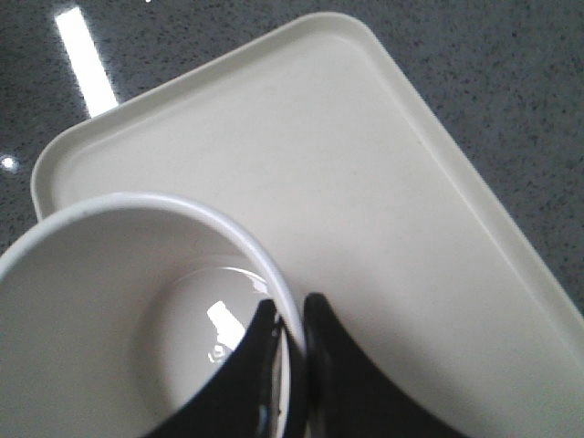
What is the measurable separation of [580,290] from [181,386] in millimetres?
188

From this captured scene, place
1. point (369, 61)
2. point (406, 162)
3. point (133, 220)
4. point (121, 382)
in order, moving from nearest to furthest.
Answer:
1. point (133, 220)
2. point (121, 382)
3. point (406, 162)
4. point (369, 61)

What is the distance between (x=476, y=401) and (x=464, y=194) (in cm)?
10.0

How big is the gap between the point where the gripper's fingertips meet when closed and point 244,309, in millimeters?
70

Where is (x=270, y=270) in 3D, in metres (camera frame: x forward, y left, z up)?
(0.107, 0.004, -0.015)

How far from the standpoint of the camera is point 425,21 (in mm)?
287

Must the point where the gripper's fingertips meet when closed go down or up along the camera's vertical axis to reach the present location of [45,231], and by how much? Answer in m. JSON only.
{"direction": "up", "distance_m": 0.026}

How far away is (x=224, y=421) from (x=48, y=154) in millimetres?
254

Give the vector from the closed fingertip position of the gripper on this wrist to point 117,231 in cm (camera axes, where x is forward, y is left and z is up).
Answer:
(1.5, 5.3, 2.5)

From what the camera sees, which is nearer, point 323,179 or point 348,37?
point 323,179

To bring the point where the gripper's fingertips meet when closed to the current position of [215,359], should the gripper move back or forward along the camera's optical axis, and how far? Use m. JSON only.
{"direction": "forward", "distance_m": 0.062}

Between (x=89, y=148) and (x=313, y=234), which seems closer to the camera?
(x=313, y=234)

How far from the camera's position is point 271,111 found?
27.5cm

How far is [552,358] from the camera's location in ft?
0.68

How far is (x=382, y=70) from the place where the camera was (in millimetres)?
271

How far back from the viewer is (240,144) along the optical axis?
0.27m

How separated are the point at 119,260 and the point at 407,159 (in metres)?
0.17

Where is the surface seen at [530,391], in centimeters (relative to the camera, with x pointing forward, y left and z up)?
(20.2, -10.8, -8.2)

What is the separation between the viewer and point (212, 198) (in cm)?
25.9

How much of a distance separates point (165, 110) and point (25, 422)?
200 millimetres

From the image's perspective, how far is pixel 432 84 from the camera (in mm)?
269

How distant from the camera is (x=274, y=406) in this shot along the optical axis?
0.07 m

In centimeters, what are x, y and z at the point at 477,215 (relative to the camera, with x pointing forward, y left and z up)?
(23.3, -9.7, -0.4)

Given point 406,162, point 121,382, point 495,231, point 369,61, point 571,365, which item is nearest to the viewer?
point 121,382

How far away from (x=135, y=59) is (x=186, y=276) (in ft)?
0.62

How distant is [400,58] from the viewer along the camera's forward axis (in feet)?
0.92

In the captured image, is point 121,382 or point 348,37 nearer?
point 121,382
